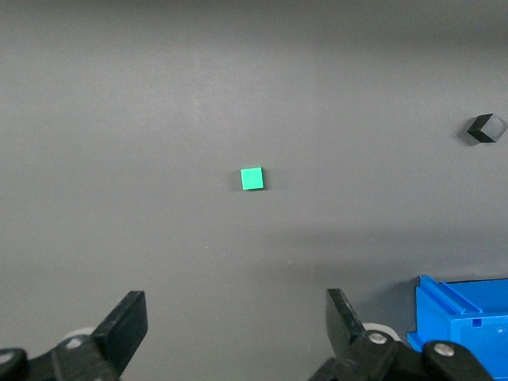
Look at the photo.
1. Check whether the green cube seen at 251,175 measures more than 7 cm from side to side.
no
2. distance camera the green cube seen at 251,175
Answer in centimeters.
54.1
